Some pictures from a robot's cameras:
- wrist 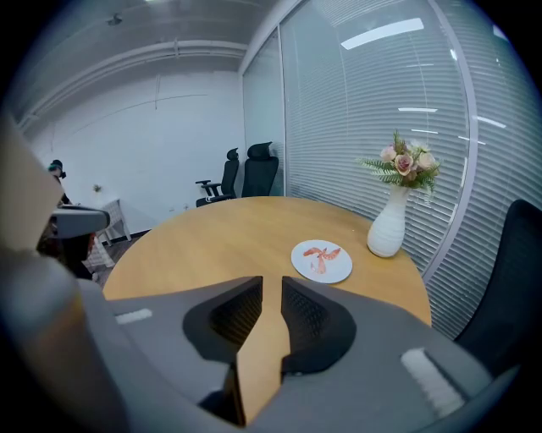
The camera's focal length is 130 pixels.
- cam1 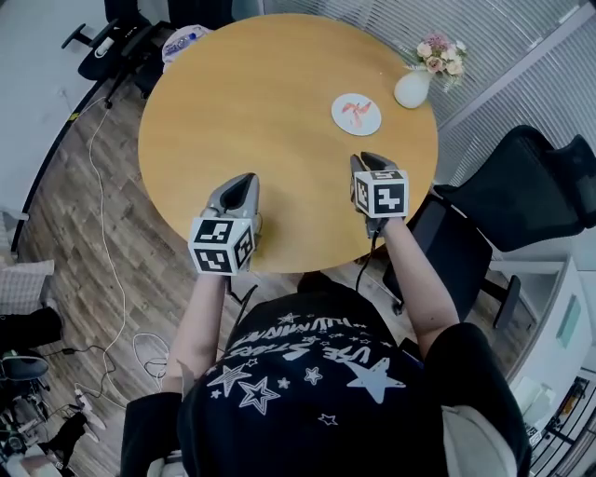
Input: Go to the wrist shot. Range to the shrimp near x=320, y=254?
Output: 31.5 cm
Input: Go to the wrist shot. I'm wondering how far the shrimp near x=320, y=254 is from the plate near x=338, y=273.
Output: 7.1 cm
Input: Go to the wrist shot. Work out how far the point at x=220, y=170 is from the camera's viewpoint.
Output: 194.7 cm
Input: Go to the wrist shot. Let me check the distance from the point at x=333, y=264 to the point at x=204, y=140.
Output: 223.7 cm
